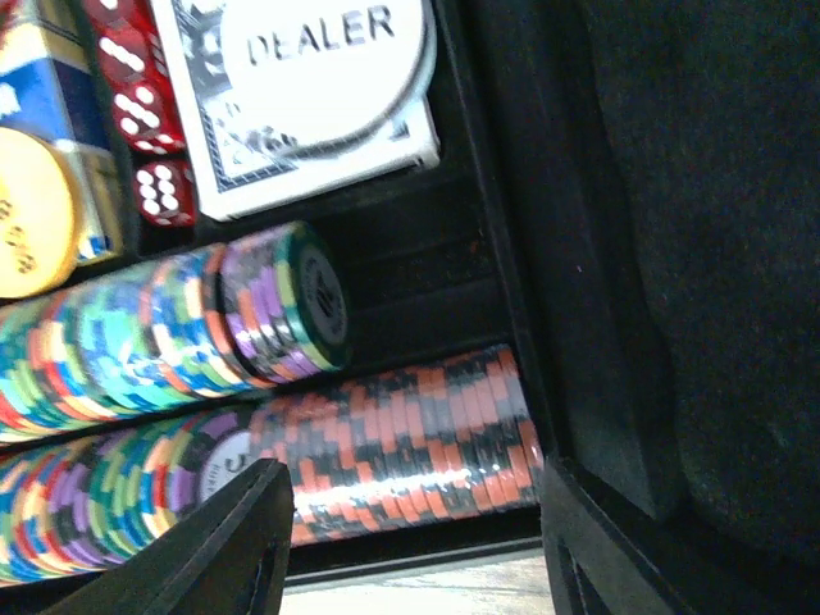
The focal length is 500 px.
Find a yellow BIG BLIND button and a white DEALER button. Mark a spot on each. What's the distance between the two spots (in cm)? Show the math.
Yellow BIG BLIND button: pixel (39, 208), depth ≈ 13.7 cm
White DEALER button: pixel (320, 69), depth ≈ 11.3 cm
Offset across the image ≈ 8.7 cm
Depth offset = 13.7 - 11.3 = 2.4 cm
Total distance = √(offset across the image² + depth offset²) = √(8.7² + 2.4²) = 9.0 cm
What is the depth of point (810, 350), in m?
0.086
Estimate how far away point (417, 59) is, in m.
0.109
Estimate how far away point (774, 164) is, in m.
0.084
